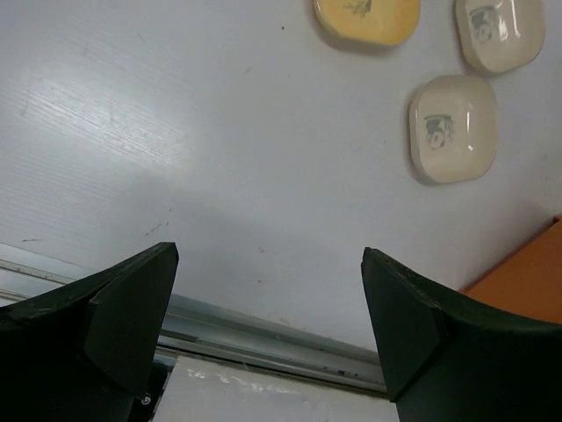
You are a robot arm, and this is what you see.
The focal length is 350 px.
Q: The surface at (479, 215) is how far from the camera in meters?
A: 0.547
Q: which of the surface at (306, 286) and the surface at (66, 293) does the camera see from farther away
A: surface at (306, 286)
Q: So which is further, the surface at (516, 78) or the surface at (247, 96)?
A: surface at (516, 78)
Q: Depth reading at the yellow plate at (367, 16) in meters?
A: 0.437
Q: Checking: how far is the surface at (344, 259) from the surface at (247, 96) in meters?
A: 0.245
